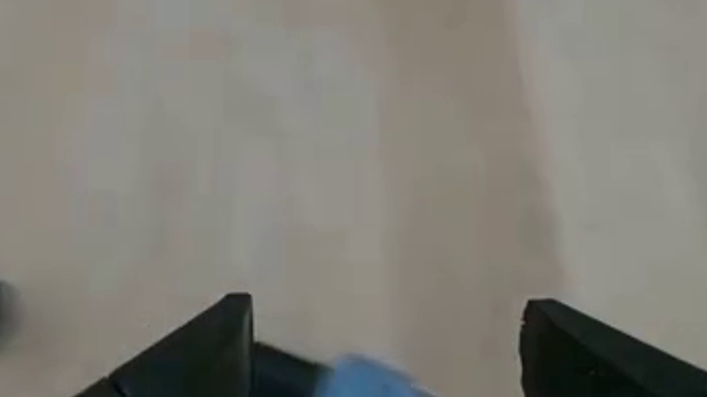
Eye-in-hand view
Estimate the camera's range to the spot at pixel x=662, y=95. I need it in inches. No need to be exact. 9 in
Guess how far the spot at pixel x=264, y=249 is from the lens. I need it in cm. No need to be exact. 17 cm
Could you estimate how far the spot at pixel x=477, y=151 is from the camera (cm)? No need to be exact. 20 cm
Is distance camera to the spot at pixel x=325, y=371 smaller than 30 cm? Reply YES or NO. YES
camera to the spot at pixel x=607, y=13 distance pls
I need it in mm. 235 mm
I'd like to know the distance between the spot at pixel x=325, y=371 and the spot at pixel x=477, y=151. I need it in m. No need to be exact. 0.09 m
